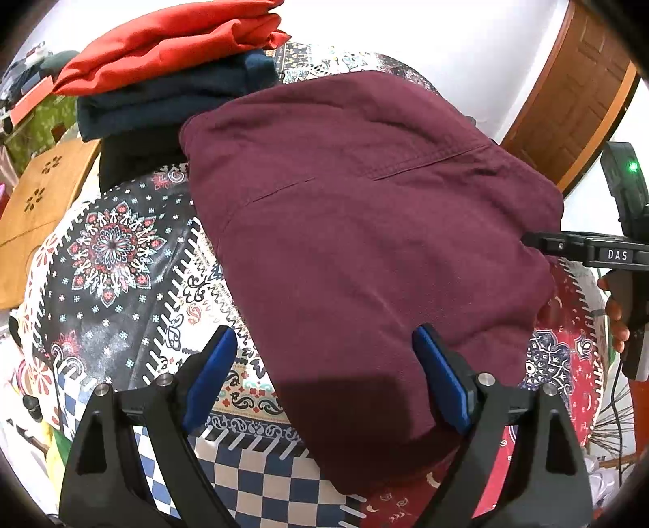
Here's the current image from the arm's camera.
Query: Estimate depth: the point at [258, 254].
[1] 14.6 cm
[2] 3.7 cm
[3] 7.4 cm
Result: 1
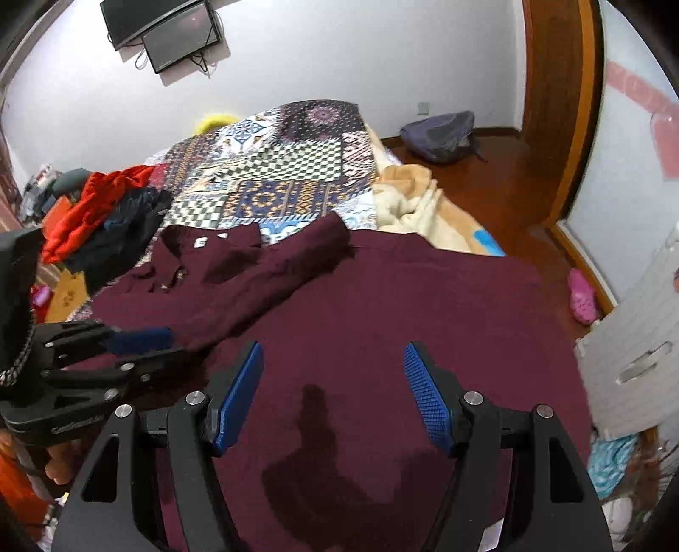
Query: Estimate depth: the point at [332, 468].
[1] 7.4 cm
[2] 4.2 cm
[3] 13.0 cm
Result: 3
